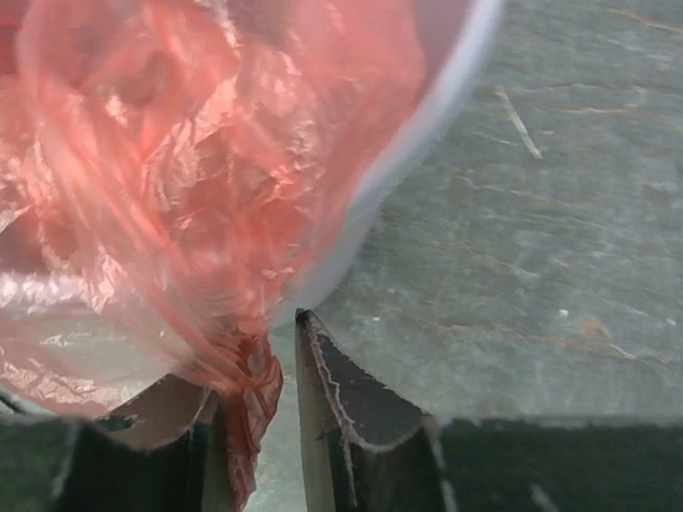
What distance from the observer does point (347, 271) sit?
409 millimetres

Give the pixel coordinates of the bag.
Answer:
(123, 173)

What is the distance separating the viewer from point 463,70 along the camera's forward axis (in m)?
0.15

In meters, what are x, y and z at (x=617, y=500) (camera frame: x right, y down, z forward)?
(0.015, 0.014, 0.032)

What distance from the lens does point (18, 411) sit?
1.227 ft

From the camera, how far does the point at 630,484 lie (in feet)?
0.11

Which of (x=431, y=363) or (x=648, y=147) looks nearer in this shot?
(x=431, y=363)

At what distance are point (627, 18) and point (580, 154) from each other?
0.434 ft

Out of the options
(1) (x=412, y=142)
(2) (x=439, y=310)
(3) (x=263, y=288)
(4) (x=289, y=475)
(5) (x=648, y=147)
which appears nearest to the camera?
(3) (x=263, y=288)

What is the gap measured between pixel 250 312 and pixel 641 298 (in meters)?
0.38

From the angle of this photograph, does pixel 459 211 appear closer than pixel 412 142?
No

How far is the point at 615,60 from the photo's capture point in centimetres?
46.1

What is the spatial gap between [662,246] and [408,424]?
409 mm

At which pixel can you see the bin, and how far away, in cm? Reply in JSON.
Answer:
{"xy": [448, 75], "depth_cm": 14.7}

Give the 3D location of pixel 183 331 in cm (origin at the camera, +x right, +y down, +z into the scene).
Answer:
(-3.1, 1.5, 10.4)

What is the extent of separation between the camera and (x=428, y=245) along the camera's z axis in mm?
416

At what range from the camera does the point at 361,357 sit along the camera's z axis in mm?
393

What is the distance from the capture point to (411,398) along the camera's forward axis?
386mm

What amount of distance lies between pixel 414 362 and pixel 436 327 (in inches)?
1.17
